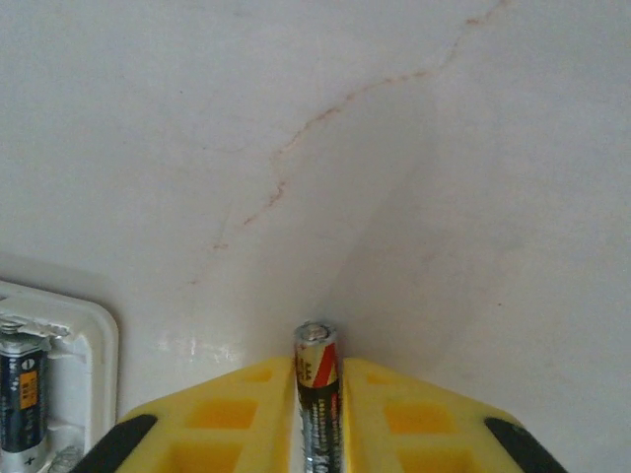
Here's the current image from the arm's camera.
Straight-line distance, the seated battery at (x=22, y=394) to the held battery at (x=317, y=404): 7.3 cm.
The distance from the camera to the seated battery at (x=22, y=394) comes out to 9.5 cm.
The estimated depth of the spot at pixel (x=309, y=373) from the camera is 8.6 cm.
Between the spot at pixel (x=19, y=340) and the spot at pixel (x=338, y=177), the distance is 8.6 cm.
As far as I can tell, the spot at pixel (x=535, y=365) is 9.0 cm from the camera.
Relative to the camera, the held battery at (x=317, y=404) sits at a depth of 8.7 cm.
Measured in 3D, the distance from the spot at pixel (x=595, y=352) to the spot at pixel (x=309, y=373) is 6.5 cm.
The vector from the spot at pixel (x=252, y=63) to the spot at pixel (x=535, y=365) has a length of 9.4 cm.
